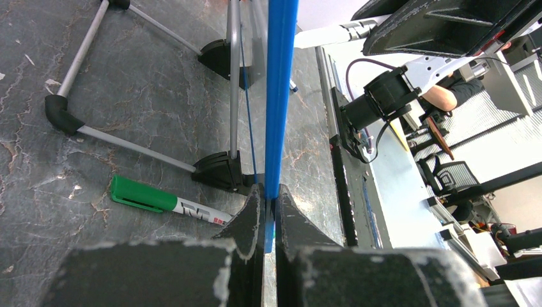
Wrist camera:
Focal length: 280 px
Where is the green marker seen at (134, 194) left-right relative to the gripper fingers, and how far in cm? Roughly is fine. Left: 9 cm
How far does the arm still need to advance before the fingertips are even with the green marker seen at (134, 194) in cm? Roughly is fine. Approx. 1 cm
